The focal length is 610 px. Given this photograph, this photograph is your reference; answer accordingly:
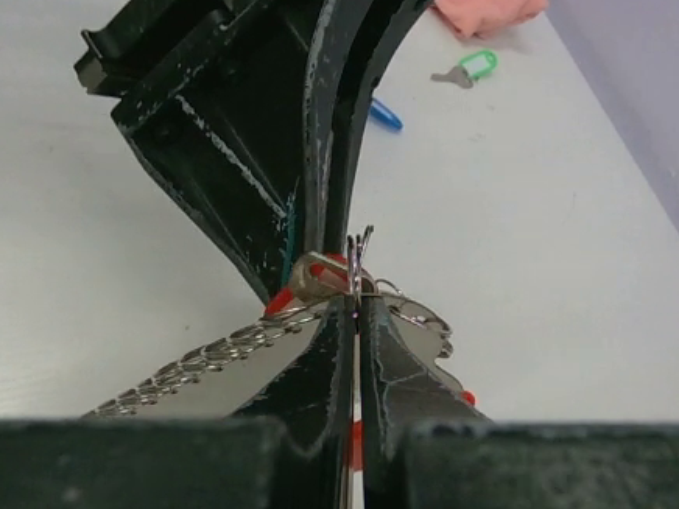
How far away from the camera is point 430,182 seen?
1.569 ft

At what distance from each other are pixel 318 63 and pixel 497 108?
46.3 centimetres

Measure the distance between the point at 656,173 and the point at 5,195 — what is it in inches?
24.90

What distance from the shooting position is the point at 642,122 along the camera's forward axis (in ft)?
2.249

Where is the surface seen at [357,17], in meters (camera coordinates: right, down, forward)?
(0.005, -0.064, 0.163)

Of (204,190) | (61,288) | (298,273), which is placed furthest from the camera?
(61,288)

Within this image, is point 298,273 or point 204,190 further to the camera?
point 204,190

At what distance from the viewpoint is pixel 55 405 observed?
0.909 ft

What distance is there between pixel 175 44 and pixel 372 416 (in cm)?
14.0

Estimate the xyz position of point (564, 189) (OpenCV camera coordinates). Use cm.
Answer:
(21.4, -6.2, 56.6)

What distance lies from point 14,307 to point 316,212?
0.187 m

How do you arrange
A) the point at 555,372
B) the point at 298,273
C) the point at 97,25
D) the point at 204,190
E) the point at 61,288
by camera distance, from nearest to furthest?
the point at 298,273
the point at 204,190
the point at 61,288
the point at 97,25
the point at 555,372

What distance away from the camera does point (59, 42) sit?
0.380m

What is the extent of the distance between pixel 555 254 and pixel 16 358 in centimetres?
40.2

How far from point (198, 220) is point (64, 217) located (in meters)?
0.165

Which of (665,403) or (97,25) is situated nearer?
(97,25)

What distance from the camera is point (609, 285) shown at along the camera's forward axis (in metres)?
0.521

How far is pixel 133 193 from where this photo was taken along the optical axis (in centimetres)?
35.0

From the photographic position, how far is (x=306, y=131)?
0.170m

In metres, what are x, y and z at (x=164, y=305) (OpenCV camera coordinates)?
(-0.092, 0.027, 0.324)

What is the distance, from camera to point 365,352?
0.108m

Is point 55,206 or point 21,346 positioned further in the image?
point 55,206

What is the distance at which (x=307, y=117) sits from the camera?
16.7 cm
